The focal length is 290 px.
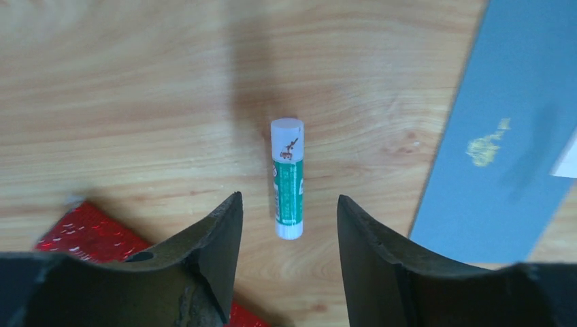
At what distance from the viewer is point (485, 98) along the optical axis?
0.182 metres

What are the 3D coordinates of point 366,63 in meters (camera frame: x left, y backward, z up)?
(-0.042, -0.171, 0.060)

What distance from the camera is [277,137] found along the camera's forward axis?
0.172 meters

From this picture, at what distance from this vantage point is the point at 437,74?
17.5 cm

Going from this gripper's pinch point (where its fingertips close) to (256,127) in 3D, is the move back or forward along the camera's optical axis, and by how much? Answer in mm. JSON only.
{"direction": "forward", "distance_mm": 38}

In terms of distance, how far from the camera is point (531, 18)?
6.35 inches

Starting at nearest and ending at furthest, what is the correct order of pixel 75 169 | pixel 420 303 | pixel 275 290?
pixel 420 303, pixel 75 169, pixel 275 290

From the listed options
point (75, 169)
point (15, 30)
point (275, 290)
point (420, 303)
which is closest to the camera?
point (420, 303)

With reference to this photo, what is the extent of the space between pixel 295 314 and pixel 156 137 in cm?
20.0

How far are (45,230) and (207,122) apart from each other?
0.158 m

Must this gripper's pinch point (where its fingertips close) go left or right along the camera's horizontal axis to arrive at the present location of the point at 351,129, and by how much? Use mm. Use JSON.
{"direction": "right", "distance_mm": 39}

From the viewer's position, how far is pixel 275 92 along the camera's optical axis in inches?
6.98

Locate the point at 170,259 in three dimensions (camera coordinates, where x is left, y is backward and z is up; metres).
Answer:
(0.030, -0.072, -0.023)

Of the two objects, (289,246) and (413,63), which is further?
(289,246)

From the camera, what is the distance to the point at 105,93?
174 millimetres

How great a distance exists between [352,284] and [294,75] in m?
0.118

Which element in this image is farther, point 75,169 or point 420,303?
point 75,169

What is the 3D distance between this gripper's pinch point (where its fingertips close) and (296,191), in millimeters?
40

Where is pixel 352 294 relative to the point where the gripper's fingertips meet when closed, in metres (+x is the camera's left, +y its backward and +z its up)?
(-0.024, 0.039, -0.031)

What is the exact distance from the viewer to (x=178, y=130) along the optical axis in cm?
18.7

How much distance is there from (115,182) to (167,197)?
0.036 meters

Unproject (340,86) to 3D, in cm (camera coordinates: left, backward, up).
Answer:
(-2.8, -17.7, 4.8)

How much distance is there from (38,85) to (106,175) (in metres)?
0.065

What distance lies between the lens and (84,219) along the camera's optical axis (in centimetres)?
18.9

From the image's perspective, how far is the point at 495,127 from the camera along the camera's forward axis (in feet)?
0.626

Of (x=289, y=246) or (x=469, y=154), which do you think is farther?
(x=289, y=246)

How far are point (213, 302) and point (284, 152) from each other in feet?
0.332
